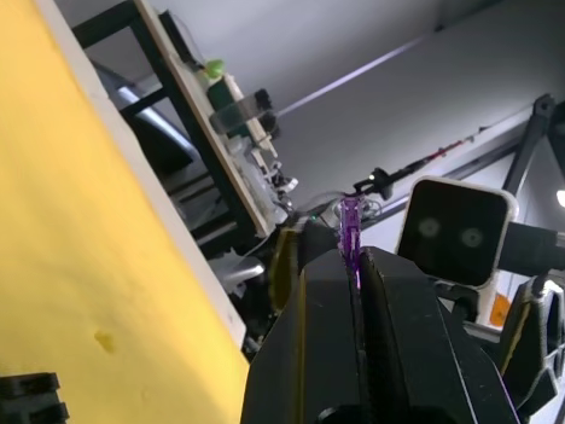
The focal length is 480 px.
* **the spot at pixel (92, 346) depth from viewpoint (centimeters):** 31.8
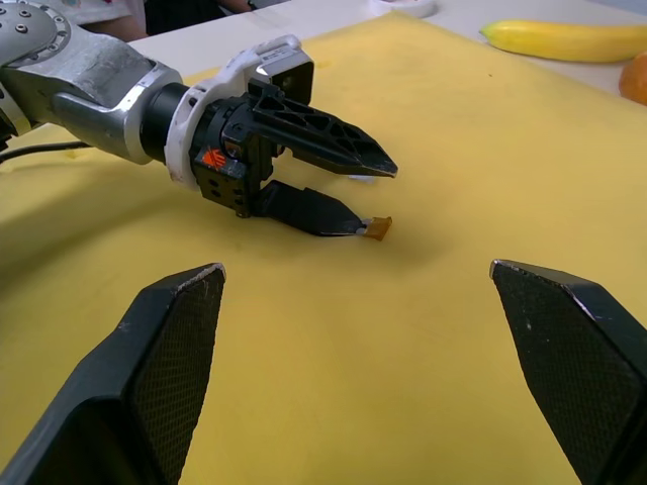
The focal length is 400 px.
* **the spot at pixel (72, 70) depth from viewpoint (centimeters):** 21.2
